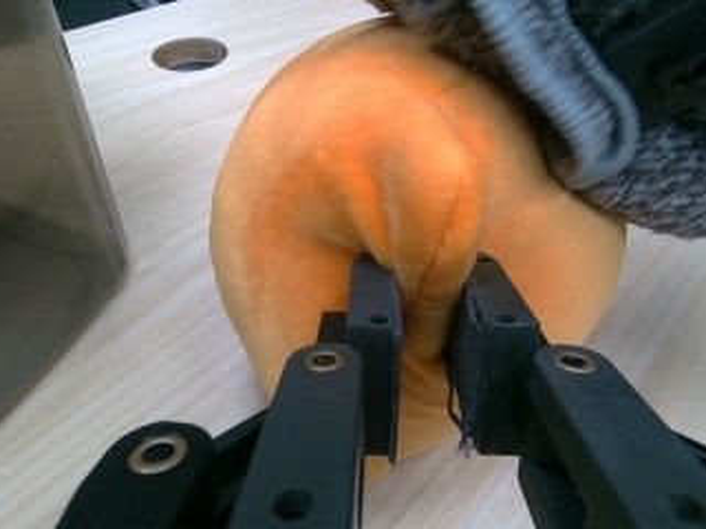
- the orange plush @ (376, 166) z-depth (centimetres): 8.2
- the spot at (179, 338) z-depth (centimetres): 18.5
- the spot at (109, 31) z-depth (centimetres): 35.2
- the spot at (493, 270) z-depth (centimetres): 9.1
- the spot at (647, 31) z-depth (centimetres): 9.1
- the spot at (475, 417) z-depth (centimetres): 7.5
